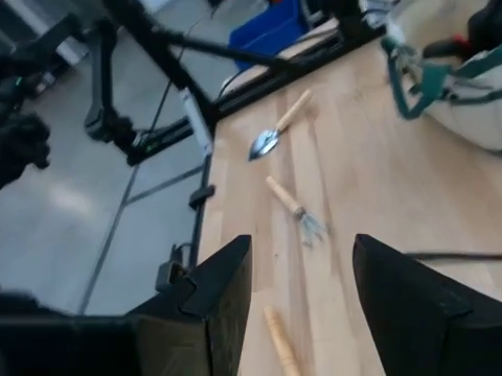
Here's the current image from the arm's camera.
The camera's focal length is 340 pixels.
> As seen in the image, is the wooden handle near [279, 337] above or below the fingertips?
below
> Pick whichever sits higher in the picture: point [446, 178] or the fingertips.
point [446, 178]
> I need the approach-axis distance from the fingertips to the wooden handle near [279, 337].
20.1 centimetres
